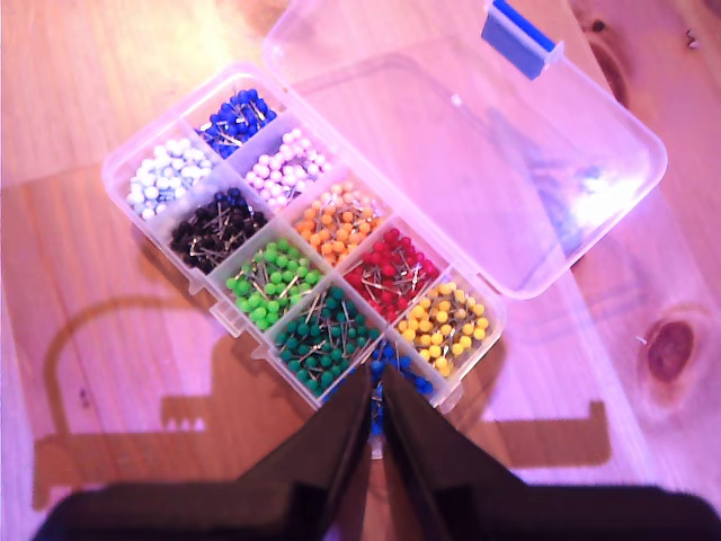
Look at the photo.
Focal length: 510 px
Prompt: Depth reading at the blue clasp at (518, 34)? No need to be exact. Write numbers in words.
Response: sixteen centimetres

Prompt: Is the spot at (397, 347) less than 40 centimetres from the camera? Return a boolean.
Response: true

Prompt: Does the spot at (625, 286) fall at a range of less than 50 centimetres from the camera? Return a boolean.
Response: true

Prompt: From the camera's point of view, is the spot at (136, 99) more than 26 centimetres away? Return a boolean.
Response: false

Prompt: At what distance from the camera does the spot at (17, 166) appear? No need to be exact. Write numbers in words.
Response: eighteen centimetres

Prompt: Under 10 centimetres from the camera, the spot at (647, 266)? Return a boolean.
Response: false

